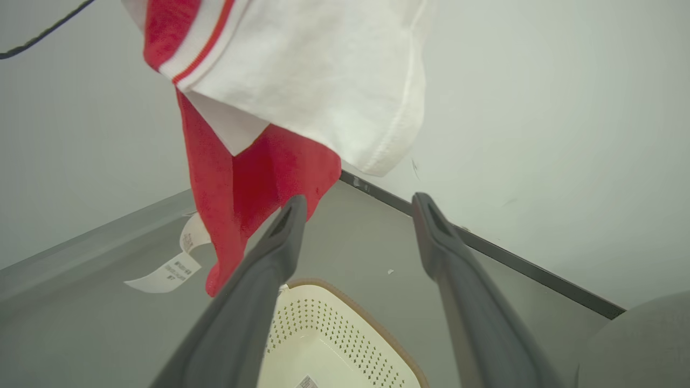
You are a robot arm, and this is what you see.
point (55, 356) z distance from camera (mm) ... 383
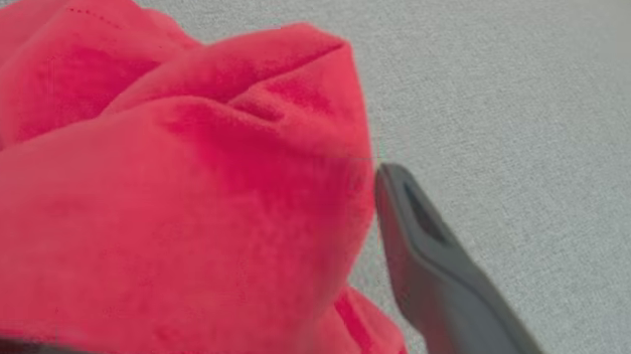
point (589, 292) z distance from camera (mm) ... 322
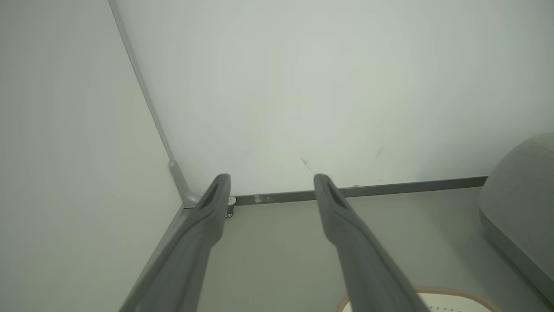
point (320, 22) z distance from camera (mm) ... 561
